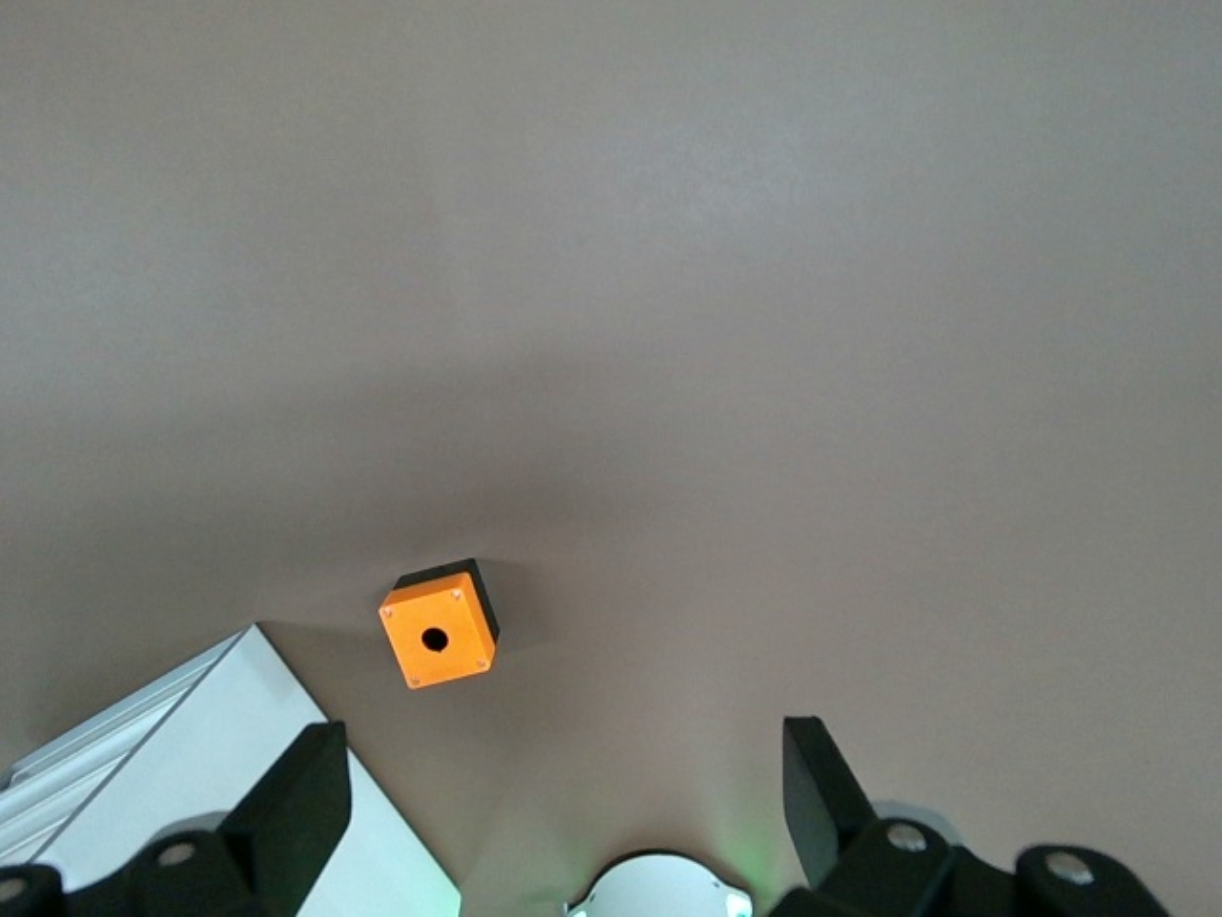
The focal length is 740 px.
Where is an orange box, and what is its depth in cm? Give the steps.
Pixel: (440, 619)
Opposite edges: (426, 569), (453, 679)
Size in the image = √((453 − 426)² + (679 − 569)²) = 113 px
Actual size ≈ 9.6 cm
Distance = focal length × actual size ÷ size in the image = 740 × 9.6 ÷ 113 = 62.9 cm
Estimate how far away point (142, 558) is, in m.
0.648
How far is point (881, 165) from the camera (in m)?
0.566
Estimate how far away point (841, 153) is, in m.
0.564
